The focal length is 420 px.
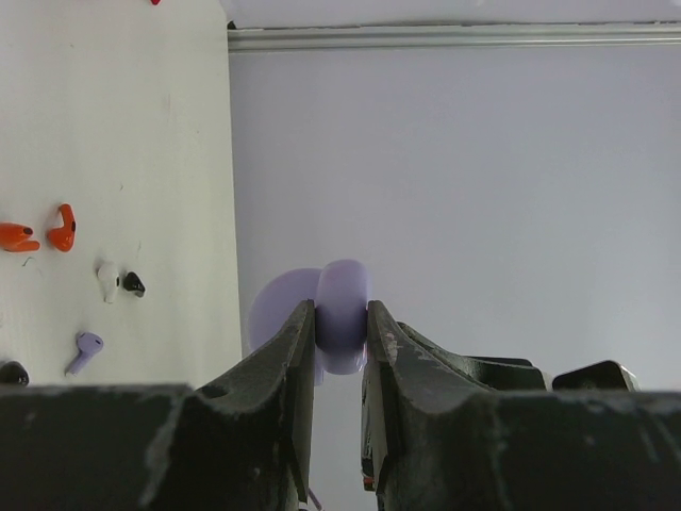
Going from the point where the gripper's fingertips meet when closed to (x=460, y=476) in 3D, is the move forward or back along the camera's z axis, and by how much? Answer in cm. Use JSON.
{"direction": "back", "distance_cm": 11.1}

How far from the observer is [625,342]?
2.752 ft

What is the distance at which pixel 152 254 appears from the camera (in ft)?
1.319

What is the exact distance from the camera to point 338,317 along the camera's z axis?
143mm

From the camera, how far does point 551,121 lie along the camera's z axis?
80.2 centimetres

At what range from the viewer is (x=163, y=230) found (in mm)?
430

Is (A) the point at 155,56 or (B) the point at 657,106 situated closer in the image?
(A) the point at 155,56

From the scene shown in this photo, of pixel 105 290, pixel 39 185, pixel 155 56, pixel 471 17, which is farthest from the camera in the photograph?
pixel 471 17

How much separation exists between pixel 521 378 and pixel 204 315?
1.435 feet

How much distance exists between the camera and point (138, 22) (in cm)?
38.7

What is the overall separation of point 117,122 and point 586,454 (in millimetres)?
396

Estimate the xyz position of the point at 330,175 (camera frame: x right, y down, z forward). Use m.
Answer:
(-0.032, -0.153, 0.800)

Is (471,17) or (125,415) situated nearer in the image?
(125,415)

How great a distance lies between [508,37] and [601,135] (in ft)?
0.870

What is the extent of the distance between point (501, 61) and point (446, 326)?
526 mm

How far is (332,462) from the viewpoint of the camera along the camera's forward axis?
0.828 m

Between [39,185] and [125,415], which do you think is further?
[39,185]

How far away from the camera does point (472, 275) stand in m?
0.821

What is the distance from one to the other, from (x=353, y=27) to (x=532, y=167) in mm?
434

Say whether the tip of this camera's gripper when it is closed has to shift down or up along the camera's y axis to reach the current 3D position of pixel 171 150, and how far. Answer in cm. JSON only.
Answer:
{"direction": "up", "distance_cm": 13.5}

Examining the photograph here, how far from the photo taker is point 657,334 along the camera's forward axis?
839mm

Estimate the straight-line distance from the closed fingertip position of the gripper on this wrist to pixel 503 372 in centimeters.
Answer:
12.3

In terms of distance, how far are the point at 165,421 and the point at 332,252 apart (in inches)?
30.70

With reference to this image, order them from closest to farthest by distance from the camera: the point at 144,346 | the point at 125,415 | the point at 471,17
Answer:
the point at 125,415
the point at 144,346
the point at 471,17

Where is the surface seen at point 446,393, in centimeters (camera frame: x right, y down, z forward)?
(1.7, 2.4, 7.1)

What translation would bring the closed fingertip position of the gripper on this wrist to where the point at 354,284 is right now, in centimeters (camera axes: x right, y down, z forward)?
(0.5, -0.8, 0.1)

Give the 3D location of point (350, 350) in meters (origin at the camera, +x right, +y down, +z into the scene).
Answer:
(0.001, 0.033, 0.144)
